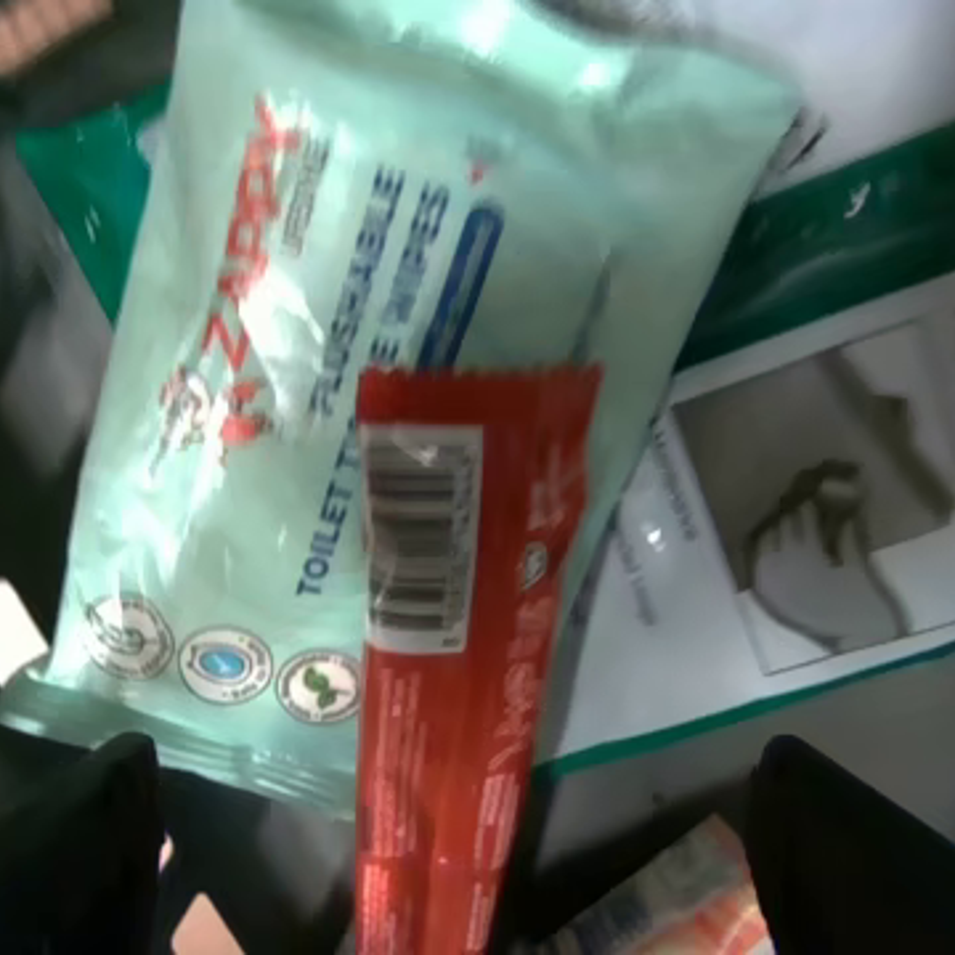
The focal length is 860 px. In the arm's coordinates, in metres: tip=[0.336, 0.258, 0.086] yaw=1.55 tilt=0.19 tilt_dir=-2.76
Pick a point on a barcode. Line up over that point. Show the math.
Barcode: pixel (420, 454)
Going straight down, the gripper lands at: (457, 660)
Offset right in the picture ~ -0.006 m
Offset up in the picture ~ 0.031 m
Picture right, in the arm's axes = (cos(yaw), sin(yaw)) = (cos(1.55), sin(1.55)) = (0.021, 1.000)
Picture up, in the arm's axes = (-sin(yaw), cos(yaw)) = (-1.000, 0.021)
Move = offset right * picture right + offset up * picture up = -0.006 * (0.021, 1.000) + 0.031 * (-1.000, 0.021) = (-0.031, -0.005) m
New position = tip + move = (0.336, 0.258) + (-0.031, -0.005) = (0.305, 0.253) m
Length of the move = sqrt((-0.031)**2 + (-0.005)**2) = 0.031 m
Lined up before moving (within 0.02 m)? 0.031 >= 0.02, so no
